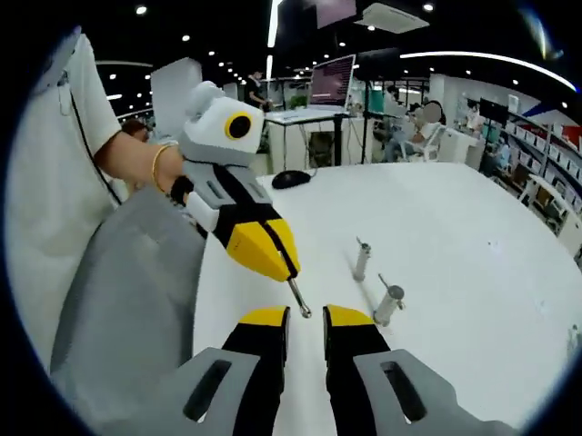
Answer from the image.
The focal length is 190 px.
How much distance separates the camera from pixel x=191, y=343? 20.7 centimetres
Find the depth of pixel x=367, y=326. 7.8 centimetres
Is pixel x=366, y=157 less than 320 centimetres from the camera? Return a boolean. true
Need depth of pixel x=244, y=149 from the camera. 17.5 centimetres
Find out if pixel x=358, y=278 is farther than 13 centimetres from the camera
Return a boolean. true
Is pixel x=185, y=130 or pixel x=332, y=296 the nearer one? pixel x=185, y=130
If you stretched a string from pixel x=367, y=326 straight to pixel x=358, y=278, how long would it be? 19.2 centimetres
